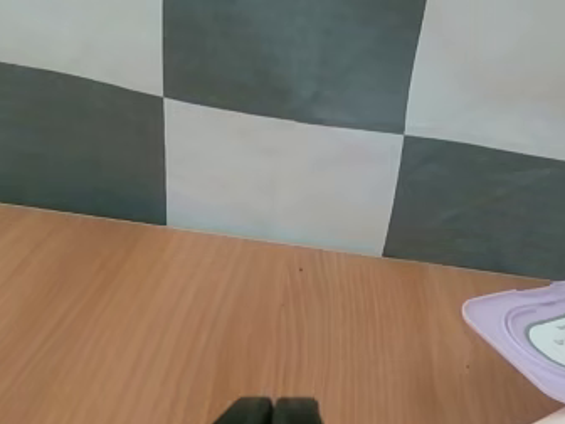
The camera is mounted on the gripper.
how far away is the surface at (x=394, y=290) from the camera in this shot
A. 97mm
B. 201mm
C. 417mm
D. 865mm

C

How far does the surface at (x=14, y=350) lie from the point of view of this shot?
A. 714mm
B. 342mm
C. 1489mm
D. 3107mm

B

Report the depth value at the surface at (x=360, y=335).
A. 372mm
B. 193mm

A

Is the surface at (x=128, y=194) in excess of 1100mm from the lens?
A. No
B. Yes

A

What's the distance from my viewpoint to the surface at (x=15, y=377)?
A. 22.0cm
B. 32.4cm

B

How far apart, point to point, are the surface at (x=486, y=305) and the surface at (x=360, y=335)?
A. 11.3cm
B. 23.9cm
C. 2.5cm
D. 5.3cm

A

